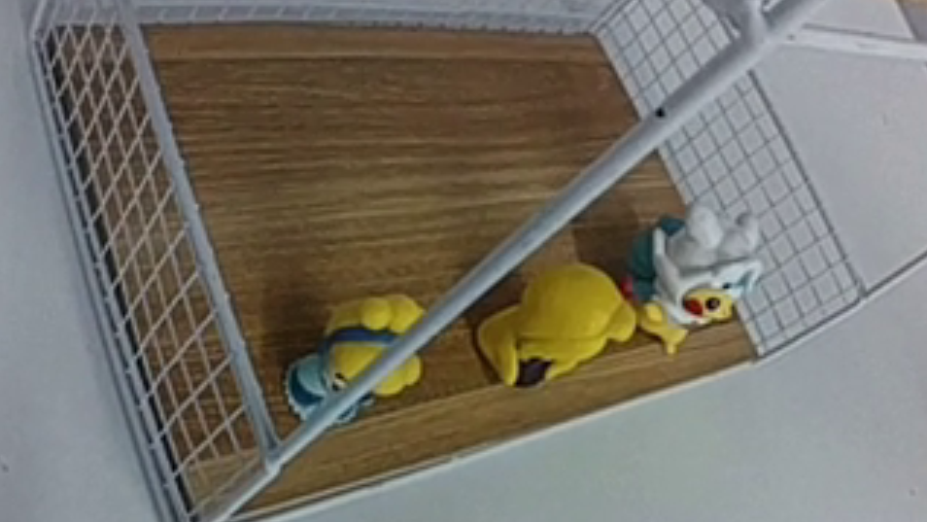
<question>Toward which side of the frame must the bottom tier be moved to get to the yellow toy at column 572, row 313? Choose left or right.
A) left
B) right</question>
<answer>B</answer>
<question>On the screen, to get to the bottom tier, which vertical direction does the yellow toy need to take?
A) down
B) up</question>
<answer>B</answer>
<question>Compared with 6 cm, is the yellow toy wider?
A) No
B) Yes</question>
<answer>A</answer>
